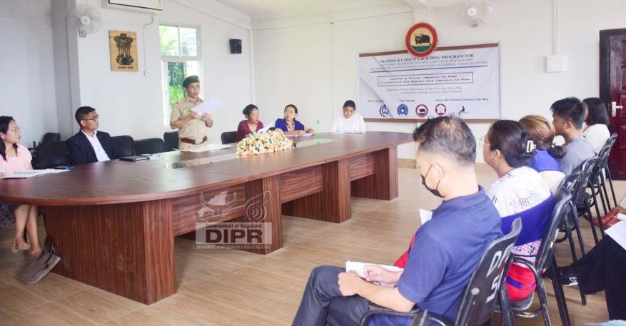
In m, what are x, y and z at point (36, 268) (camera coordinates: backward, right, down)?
(-3.50, -1.81, 0.69)

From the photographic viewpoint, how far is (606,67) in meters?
6.32

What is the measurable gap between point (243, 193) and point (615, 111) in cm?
490

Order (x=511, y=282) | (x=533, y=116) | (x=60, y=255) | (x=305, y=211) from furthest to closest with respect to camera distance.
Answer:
(x=305, y=211), (x=60, y=255), (x=533, y=116), (x=511, y=282)

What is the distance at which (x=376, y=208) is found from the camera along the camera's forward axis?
5395mm

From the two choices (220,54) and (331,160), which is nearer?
(331,160)

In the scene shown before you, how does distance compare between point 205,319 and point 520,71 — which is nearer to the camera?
point 205,319

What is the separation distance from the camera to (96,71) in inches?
265

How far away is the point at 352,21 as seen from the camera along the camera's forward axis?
27.0 ft

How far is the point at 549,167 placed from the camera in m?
2.85

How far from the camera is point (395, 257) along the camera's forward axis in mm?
3803

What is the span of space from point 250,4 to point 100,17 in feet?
8.76

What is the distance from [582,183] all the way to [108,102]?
5736 mm

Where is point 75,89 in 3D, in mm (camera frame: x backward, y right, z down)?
(-6711, -2984, -923)

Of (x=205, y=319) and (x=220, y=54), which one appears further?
(x=220, y=54)

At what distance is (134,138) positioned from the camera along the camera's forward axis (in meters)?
7.29

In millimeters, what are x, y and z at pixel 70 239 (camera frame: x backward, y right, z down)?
(-3457, -1570, 494)

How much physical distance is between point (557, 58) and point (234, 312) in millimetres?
5492

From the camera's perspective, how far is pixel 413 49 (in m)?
7.63

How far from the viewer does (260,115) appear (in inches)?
373

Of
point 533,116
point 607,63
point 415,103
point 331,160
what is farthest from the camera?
point 415,103

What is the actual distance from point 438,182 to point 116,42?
6.21 metres

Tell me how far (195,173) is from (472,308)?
229cm
